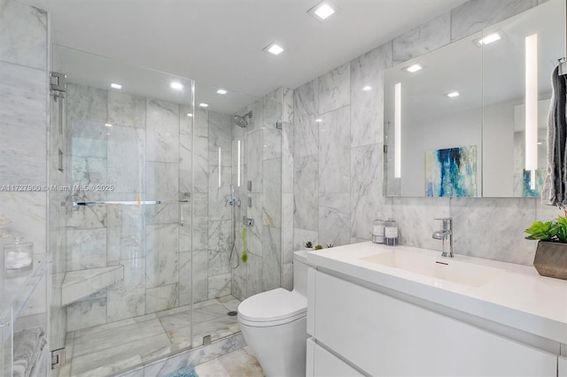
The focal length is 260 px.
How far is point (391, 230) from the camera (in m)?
1.61
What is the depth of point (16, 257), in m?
1.19
